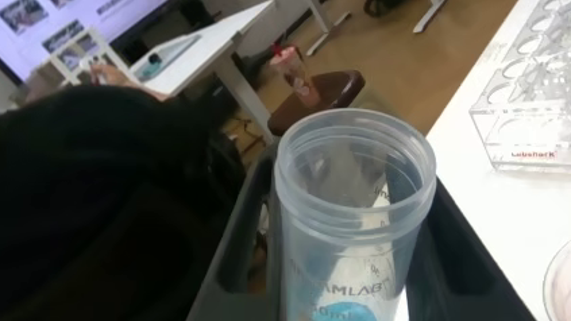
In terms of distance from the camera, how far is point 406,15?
108.94 inches

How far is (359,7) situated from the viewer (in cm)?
338.3

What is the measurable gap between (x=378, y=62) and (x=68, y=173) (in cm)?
206.5

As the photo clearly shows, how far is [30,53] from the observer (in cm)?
240.4

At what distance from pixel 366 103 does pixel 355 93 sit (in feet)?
0.166

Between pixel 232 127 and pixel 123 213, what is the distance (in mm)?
2292

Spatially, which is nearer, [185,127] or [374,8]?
[185,127]

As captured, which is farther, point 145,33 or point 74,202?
point 145,33

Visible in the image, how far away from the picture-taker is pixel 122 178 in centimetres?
73.7

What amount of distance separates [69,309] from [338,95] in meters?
0.884

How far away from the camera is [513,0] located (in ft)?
7.098

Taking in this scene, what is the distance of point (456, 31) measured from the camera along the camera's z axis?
88.34 inches

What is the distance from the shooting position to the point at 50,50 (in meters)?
2.463

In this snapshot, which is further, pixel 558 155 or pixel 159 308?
pixel 159 308

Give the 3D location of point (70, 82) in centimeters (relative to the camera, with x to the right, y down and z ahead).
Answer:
(-80.0, -28.9, 166.3)

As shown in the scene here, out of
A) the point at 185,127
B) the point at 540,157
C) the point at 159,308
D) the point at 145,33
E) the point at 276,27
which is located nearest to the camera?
the point at 540,157

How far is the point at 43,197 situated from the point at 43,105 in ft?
0.478

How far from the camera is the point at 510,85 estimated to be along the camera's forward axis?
0.443m

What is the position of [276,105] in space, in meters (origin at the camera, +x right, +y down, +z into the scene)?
(-0.058, -0.350, 2.837)

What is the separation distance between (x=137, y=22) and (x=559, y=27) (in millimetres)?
2671

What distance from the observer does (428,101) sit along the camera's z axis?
1900 millimetres

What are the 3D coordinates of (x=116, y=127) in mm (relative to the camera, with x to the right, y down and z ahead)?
(-280, -54, 736)

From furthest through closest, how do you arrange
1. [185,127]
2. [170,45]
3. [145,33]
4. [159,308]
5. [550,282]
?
1. [145,33]
2. [170,45]
3. [159,308]
4. [185,127]
5. [550,282]
